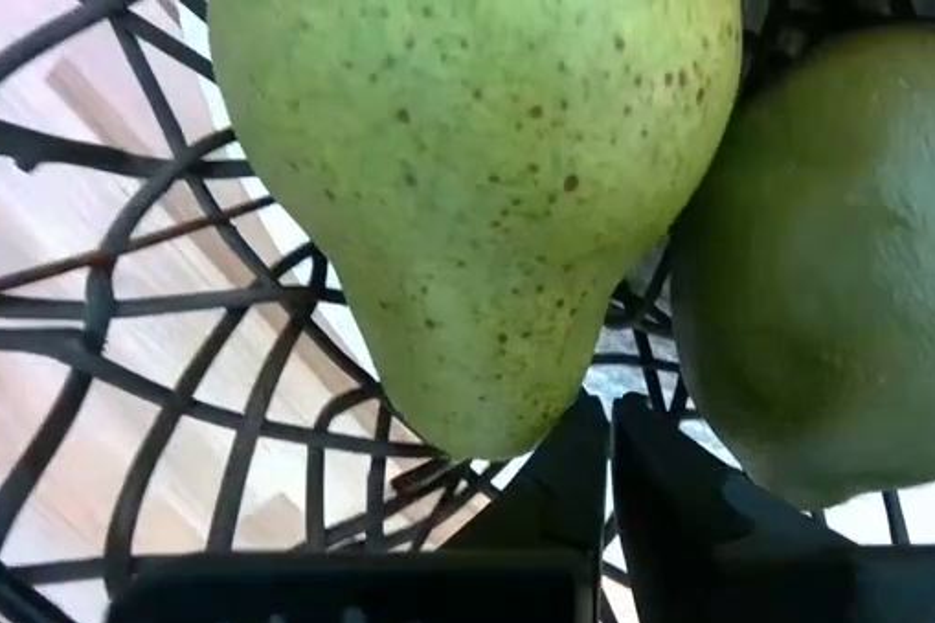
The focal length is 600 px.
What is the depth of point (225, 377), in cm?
19.6
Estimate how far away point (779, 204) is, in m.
0.091
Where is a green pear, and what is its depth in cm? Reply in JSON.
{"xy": [474, 182], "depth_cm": 7.2}
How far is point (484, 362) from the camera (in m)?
0.091
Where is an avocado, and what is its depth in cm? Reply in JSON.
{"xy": [877, 260], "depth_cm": 8.7}
